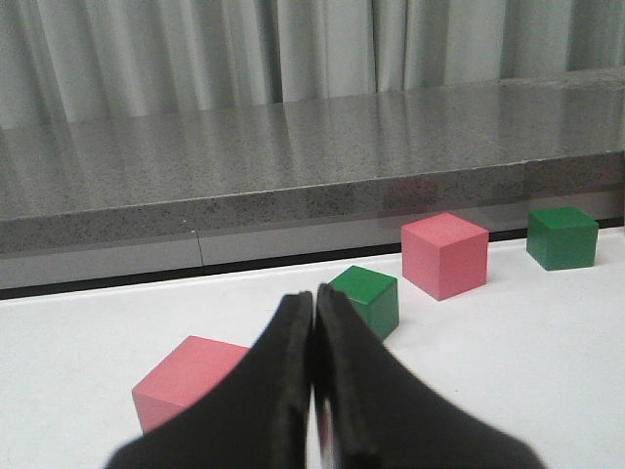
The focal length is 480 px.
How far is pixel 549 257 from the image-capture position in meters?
0.484

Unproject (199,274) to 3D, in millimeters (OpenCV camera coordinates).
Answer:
(-129, 67, 548)

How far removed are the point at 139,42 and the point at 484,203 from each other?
0.778 metres

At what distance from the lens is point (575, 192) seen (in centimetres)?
53.6

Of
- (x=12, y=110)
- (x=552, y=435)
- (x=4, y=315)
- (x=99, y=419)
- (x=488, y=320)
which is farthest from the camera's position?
(x=12, y=110)

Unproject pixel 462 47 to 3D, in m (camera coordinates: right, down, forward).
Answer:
(0.316, -0.353, 1.025)

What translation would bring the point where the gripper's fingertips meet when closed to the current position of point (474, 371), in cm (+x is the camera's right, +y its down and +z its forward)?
(12.3, 8.7, 25.4)

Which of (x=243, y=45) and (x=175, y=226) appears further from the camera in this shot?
(x=243, y=45)

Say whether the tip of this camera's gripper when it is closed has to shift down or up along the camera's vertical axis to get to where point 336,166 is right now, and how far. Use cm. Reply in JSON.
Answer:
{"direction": "up", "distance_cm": 9.0}

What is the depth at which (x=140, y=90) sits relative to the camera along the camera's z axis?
0.999 meters

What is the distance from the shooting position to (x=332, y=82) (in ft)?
3.410

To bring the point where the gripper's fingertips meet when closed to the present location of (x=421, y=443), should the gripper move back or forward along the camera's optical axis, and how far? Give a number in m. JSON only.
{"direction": "back", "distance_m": 0.062}

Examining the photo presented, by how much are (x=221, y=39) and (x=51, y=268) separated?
67.2 centimetres

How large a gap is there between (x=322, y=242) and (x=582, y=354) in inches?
10.62

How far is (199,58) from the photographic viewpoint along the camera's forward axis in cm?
100.7

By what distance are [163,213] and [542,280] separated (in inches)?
15.30

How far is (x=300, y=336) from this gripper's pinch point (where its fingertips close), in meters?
0.029

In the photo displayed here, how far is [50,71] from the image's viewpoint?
997 mm

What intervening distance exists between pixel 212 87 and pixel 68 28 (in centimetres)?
29.3

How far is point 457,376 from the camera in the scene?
367 millimetres

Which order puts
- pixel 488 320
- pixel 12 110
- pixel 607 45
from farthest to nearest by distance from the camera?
pixel 607 45
pixel 12 110
pixel 488 320

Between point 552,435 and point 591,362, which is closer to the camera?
point 552,435

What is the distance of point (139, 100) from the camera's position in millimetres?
1007

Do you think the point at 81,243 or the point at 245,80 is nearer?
the point at 81,243

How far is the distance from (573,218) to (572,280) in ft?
0.209

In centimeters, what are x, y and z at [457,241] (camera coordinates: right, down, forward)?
(13.3, 2.5, 44.3)

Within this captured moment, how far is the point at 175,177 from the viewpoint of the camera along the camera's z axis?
58.0 centimetres
